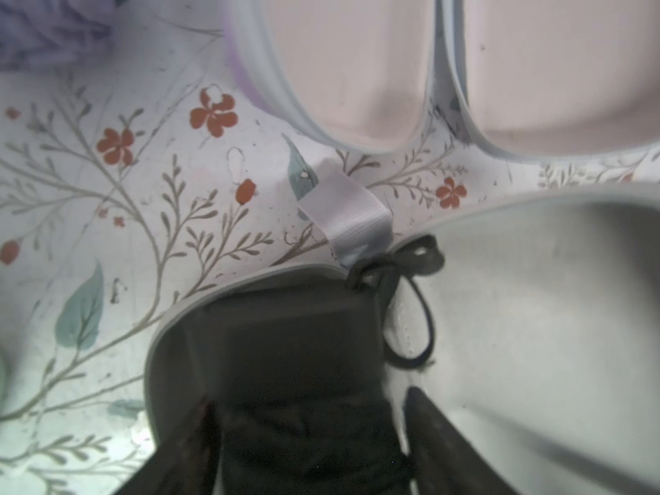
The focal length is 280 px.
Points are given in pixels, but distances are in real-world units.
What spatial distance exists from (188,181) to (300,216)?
0.045 metres

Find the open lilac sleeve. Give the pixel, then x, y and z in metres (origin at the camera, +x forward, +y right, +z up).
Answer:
[352, 64], at (0.109, 0.009, 0.067)

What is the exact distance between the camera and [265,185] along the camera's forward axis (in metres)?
0.111

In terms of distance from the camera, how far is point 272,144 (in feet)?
0.362

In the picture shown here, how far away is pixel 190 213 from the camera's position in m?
0.106

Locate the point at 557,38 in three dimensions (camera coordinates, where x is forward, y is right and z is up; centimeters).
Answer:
(12.1, 9.7, 8.4)

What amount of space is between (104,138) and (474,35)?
15.3cm

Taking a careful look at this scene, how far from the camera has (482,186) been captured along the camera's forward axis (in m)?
0.133

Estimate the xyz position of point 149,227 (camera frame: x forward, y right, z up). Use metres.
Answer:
(0.103, -0.069, 0.007)

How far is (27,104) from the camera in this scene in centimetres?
9.1

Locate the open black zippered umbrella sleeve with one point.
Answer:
(299, 347)

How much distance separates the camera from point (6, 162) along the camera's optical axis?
9.1cm

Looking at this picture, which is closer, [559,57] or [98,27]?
[98,27]

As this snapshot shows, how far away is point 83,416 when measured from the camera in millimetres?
104

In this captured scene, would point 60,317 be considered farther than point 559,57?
No

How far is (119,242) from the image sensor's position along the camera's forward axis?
0.101 meters

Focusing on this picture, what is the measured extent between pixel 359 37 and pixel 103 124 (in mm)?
100
